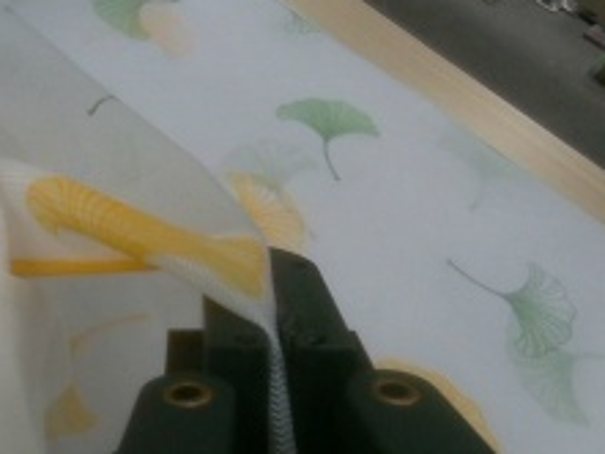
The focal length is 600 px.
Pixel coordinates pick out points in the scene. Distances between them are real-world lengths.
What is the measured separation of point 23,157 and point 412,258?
184 millimetres

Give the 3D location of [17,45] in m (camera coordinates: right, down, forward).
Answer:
(-0.146, -0.095, 0.291)

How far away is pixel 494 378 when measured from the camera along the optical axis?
0.264m

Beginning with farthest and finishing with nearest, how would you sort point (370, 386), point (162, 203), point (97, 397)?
point (162, 203), point (97, 397), point (370, 386)

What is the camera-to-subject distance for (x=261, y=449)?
0.078 m

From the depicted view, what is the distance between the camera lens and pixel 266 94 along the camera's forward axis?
331 mm

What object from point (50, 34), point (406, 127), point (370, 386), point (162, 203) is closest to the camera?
point (370, 386)

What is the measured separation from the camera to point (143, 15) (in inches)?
13.36

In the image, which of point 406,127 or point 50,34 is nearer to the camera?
point 50,34

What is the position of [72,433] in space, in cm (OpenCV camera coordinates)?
(-7.6, 6.9, 18.5)

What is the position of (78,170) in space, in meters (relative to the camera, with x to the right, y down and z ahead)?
(-0.100, -0.025, 0.255)

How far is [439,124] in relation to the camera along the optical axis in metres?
0.364

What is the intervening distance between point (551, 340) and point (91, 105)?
0.792 ft

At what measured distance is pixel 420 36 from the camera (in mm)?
1852

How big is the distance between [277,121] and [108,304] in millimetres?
145

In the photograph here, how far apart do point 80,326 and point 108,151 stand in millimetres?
93

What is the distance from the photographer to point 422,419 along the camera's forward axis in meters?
0.067

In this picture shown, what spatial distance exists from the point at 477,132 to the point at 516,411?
0.624 ft

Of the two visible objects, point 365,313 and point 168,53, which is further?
point 168,53

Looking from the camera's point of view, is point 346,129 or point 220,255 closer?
point 220,255

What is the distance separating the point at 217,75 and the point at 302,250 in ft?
0.390

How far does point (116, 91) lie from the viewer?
294 mm

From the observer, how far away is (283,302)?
90 millimetres
